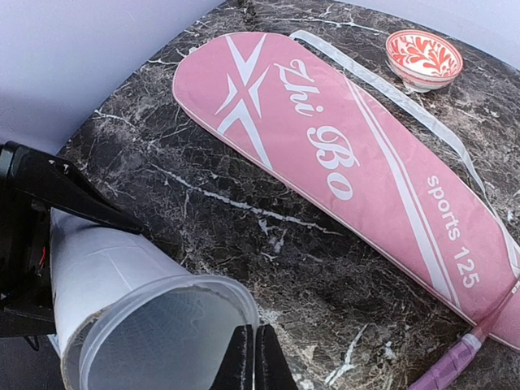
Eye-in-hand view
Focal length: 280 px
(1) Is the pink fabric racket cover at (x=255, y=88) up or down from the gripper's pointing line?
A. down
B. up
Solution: B
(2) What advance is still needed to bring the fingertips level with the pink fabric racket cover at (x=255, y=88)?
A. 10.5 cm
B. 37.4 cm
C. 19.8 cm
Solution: B
